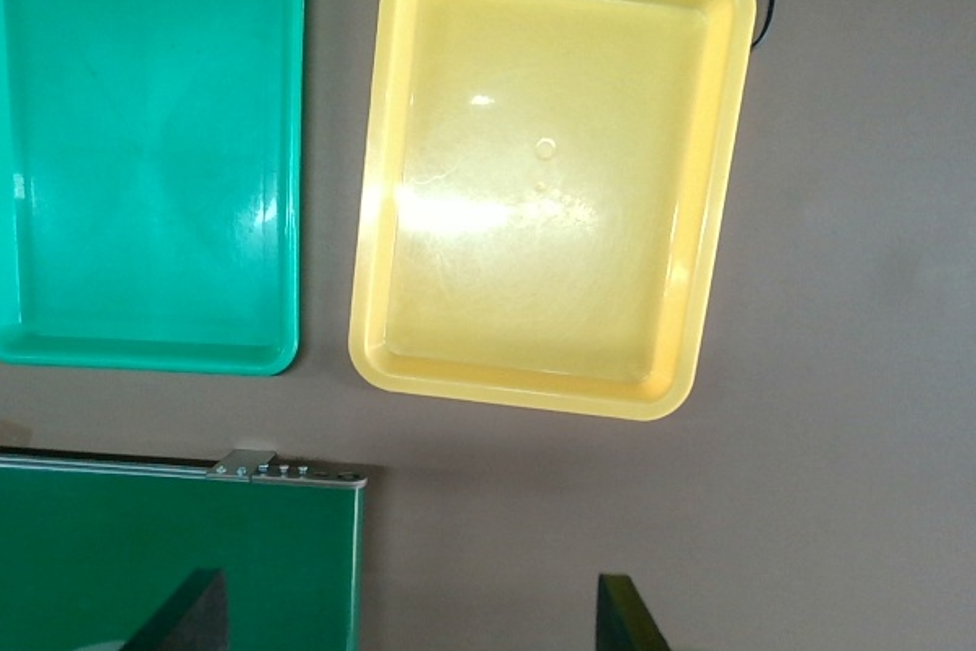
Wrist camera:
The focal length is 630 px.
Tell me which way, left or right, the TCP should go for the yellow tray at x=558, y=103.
right

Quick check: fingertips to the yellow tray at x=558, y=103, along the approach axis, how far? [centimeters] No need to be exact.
34

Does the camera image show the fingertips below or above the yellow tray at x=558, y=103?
below

